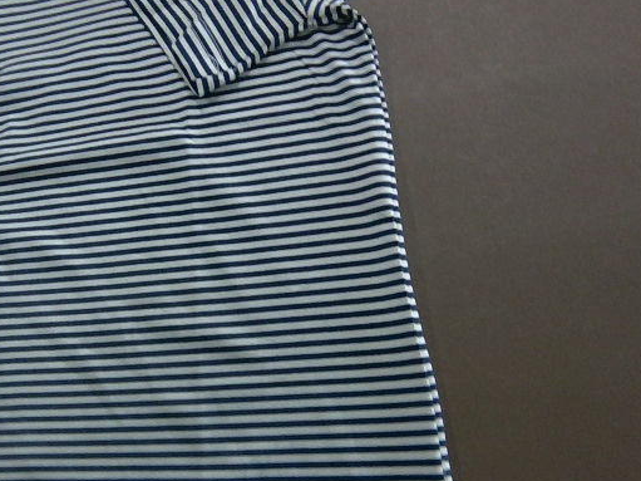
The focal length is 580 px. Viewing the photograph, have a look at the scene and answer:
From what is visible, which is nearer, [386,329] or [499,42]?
[386,329]

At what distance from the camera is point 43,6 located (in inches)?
13.91

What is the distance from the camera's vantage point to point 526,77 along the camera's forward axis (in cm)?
30.5

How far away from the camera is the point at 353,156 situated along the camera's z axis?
0.306 meters

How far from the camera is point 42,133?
13.16 inches

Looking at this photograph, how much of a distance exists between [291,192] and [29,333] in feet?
0.528

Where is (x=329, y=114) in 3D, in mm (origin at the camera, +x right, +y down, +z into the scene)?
(5, -67, 314)

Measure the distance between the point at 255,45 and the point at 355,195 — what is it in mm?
105

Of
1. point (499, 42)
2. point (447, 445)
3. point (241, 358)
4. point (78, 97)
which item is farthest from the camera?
point (78, 97)

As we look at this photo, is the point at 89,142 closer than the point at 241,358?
No

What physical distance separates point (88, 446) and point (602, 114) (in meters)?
0.305

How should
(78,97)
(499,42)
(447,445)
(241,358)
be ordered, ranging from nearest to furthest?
(447,445) < (241,358) < (499,42) < (78,97)

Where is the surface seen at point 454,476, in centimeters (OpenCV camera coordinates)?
(6.0, 10.6, 26.2)

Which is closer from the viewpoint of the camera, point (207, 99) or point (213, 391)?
point (213, 391)

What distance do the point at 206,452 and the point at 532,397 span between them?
0.155 metres

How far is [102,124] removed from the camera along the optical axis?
33.0cm

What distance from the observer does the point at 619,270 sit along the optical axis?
274mm

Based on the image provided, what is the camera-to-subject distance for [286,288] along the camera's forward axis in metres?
0.294

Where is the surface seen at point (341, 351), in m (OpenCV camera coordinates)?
(0.010, 0.054, 0.282)

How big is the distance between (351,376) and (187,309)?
0.091m

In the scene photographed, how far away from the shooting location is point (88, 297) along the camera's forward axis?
12.06 inches

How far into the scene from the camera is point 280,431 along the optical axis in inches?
10.84

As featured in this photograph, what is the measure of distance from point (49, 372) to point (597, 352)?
271 mm
